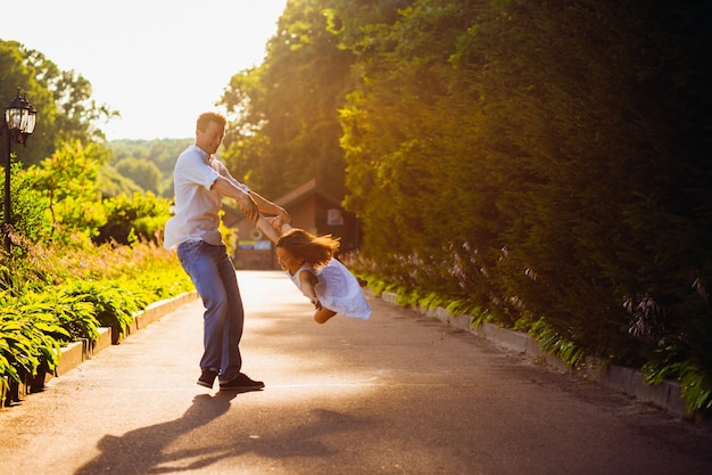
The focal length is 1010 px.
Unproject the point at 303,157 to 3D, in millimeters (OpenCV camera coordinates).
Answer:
(-2916, -4389, 55812)

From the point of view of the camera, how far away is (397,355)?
11.3 metres

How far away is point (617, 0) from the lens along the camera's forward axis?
26.6 feet

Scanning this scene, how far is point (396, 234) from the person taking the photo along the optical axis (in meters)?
23.6

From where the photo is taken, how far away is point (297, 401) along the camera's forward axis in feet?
25.9

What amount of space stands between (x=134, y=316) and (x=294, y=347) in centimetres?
316

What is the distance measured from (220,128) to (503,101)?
4.82 meters

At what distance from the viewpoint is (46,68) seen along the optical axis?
7925cm

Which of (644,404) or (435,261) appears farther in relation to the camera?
(435,261)

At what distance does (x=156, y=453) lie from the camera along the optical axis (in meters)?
5.96

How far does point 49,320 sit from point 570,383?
15.8ft

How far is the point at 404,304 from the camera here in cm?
2102

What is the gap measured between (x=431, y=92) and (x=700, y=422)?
14982mm

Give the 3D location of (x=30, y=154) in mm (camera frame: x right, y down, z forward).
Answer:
(-22672, -5777, 70438)

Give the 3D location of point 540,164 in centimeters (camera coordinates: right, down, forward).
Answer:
(175, -69, 960)

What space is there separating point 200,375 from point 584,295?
3491mm

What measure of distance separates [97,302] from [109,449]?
6548 mm

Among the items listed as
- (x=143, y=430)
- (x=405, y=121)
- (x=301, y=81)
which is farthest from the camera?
(x=301, y=81)

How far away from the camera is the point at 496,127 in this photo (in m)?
12.7

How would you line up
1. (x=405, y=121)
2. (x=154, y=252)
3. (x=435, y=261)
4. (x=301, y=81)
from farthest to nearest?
(x=301, y=81)
(x=154, y=252)
(x=405, y=121)
(x=435, y=261)

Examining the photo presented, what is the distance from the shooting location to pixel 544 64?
9.87 meters

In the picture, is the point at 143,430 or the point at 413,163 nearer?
the point at 143,430

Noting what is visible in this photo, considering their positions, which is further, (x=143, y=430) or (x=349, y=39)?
(x=349, y=39)
